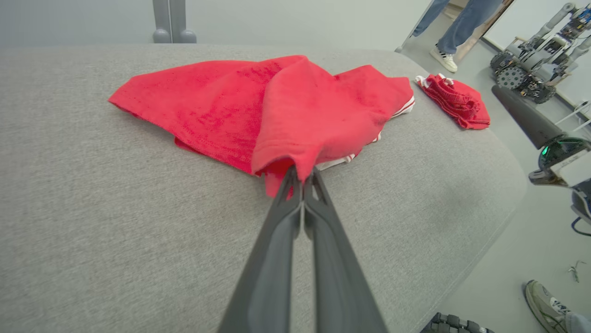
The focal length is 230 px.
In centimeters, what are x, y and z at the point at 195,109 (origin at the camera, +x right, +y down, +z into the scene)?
(-10.6, -5.4, 24.0)

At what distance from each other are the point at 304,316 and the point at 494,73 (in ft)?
10.489

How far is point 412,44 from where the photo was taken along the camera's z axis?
2.035 m

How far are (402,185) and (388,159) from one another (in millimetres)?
41

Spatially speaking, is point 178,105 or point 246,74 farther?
point 246,74

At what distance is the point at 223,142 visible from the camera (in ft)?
0.782

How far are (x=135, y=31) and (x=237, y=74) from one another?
461 millimetres

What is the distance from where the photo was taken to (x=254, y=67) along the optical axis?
0.975ft

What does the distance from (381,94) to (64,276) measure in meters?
0.375

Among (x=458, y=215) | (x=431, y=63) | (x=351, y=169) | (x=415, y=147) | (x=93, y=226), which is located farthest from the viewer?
(x=431, y=63)

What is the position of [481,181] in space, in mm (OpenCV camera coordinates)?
(328, 37, 386)

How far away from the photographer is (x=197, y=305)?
16.5 cm

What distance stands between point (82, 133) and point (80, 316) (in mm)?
157

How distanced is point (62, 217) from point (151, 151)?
8.4cm

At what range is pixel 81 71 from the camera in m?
0.253

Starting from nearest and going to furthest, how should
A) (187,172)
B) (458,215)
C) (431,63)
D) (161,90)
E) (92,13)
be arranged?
1. (187,172)
2. (161,90)
3. (458,215)
4. (92,13)
5. (431,63)

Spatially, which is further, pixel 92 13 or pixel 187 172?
pixel 92 13

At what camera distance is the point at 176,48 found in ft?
1.123

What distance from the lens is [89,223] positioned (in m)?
0.168

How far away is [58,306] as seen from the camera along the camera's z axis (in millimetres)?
138

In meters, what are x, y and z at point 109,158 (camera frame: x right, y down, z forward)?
(-0.168, -0.001, 0.201)

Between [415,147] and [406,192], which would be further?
[415,147]

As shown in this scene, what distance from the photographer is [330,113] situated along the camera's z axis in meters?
0.268
